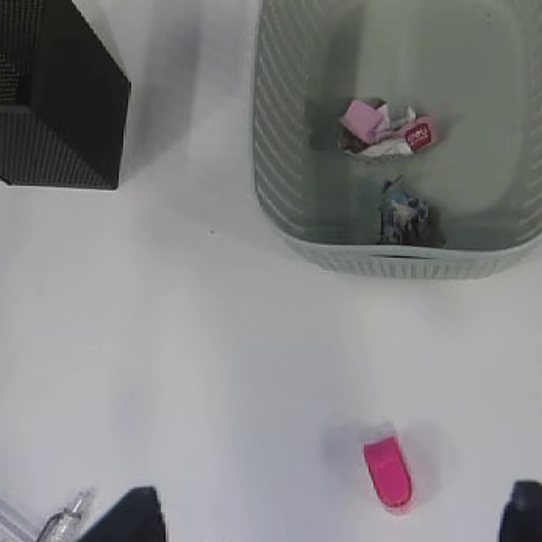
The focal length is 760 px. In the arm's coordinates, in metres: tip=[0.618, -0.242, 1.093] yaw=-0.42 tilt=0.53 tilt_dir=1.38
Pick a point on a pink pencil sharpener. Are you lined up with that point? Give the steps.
Pink pencil sharpener: at (389, 474)
Where the gripper would land: (388, 442)
Gap right in the image: about 0.001 m
Gap up in the image: about -0.016 m
Image right, in the arm's axes = (cos(yaw), sin(yaw)) = (cos(-0.42), sin(-0.42)) = (0.913, -0.408)
Image up, in the arm's axes = (-sin(yaw), cos(yaw)) = (0.408, 0.913)
Move = gap right * image right + gap up * image up = 0.001 * (0.913, -0.408) + (-0.016) * (0.408, 0.913) = (-0.006, -0.015) m
Goal = tip + move = (0.618, -0.242) + (-0.006, -0.015) = (0.612, -0.257) m
Distance to move = sqrt((-0.006)^2 + (-0.015)^2) = 0.016 m
Lined up (within 0.02 m)? 0.016 < 0.02, so yes
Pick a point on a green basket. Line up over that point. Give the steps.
Green basket: at (286, 188)
Where the gripper would land: (388, 442)
Gap right in the image: about -0.054 m
Gap up in the image: about 0.140 m
Image right, in the arm's axes = (cos(yaw), sin(yaw)) = (cos(-0.42), sin(-0.42)) = (0.913, -0.408)
Image up, in the arm's axes = (-sin(yaw), cos(yaw)) = (0.408, 0.913)
Move = gap right * image right + gap up * image up = -0.054 * (0.913, -0.408) + 0.140 * (0.408, 0.913) = (0.008, 0.150) m
Goal = tip + move = (0.618, -0.242) + (0.008, 0.150) = (0.626, -0.092) m
Distance to move = sqrt(0.008^2 + 0.150^2) = 0.150 m
Lined up before the move (within 0.02 m)? 0.150 >= 0.02, so no
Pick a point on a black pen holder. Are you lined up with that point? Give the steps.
Black pen holder: at (11, 86)
Where the gripper would land: (388, 442)
Gap right in the image: about -0.227 m
Gap up in the image: about 0.217 m
Image right, in the arm's axes = (cos(yaw), sin(yaw)) = (cos(-0.42), sin(-0.42)) = (0.913, -0.408)
Image up, in the arm's axes = (-sin(yaw), cos(yaw)) = (0.408, 0.913)
Move = gap right * image right + gap up * image up = -0.227 * (0.913, -0.408) + 0.217 * (0.408, 0.913) = (-0.119, 0.291) m
Goal = tip + move = (0.618, -0.242) + (-0.119, 0.291) = (0.499, 0.049) m
Distance to move = sqrt((-0.119)^2 + 0.291^2) = 0.314 m
Lined up (within 0.02 m)? 0.314 >= 0.02, so no
